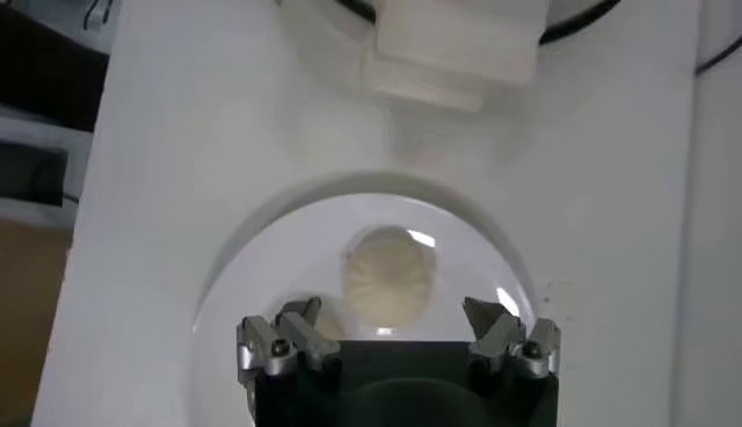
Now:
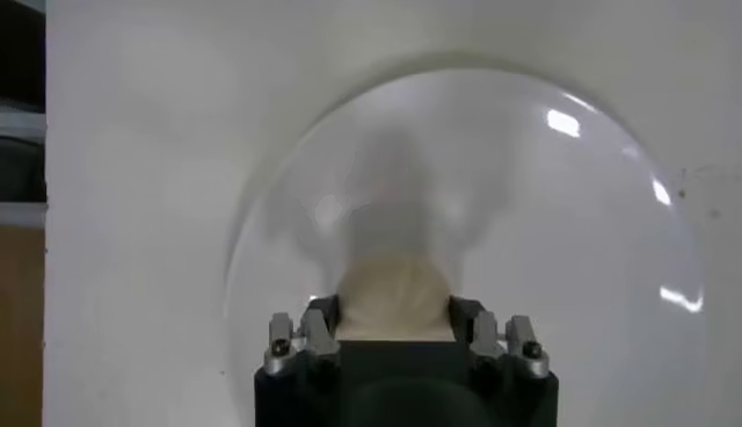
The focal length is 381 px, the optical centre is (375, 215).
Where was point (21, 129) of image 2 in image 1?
[38, 137]
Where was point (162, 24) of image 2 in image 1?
[176, 124]
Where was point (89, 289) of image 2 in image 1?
[85, 311]
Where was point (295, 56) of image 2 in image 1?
[270, 159]
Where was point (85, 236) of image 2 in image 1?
[90, 270]
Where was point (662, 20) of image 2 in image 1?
[546, 169]
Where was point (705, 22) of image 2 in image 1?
[577, 175]
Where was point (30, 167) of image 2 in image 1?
[39, 172]
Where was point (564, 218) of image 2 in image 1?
[453, 306]
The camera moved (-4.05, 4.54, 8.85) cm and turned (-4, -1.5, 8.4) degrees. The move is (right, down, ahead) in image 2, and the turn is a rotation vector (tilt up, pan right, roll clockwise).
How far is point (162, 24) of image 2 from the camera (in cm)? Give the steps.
In image 1: (176, 124)
Lens distortion: small
Without the rotation = (176, 124) rotated by (4, 1.5, -8.4) degrees = (172, 127)
Parallax in y = 127 − 24 = 103 px
Pixels from centre = 127 − 215 = -88 px
Depth = (focal length × move down − pixels from centre × move ahead) ÷ parallax = (381 × 4.54 − (-88) × 8.85) ÷ 103 = (1729.74 − (-778.8)) ÷ 103 = 2508.54 ÷ 103 = 24.4 cm
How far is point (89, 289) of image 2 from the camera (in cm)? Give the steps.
In image 1: (85, 311)
Lens distortion: small
Without the rotation = (85, 311) rotated by (4, 1.5, -8.4) degrees = (120, 321)
Parallax in y = 321 − 289 = 32 px
Pixels from centre = 321 − 215 = 106 px
Depth = (focal length × move down − pixels from centre × move ahead) ÷ parallax = (381 × 4.54 − 106 × 8.85) ÷ 32 = (1729.74 − 938.1) ÷ 32 = 791.64 ÷ 32 = 24.7 cm
